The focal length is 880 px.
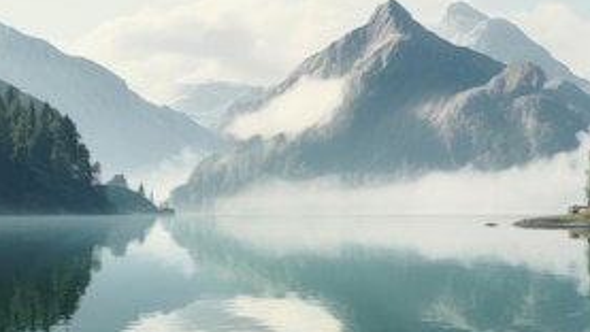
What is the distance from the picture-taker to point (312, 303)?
65.3 meters

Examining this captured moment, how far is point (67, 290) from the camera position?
7245 centimetres

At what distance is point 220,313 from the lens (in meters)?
59.7

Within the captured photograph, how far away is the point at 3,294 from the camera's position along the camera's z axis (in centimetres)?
6759

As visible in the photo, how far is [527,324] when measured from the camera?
51028mm

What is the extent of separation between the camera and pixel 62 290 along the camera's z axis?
7216 centimetres

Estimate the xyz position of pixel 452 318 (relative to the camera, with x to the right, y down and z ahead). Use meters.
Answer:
(10.02, 9.71, 55.04)

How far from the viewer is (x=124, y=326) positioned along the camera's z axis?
2091 inches

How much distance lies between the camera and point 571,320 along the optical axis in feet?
171

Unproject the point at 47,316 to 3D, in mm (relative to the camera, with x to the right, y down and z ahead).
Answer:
(-15058, 9326, 56474)

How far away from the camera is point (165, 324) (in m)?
54.3

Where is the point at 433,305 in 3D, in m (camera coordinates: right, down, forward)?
(9.88, 9.98, 61.89)
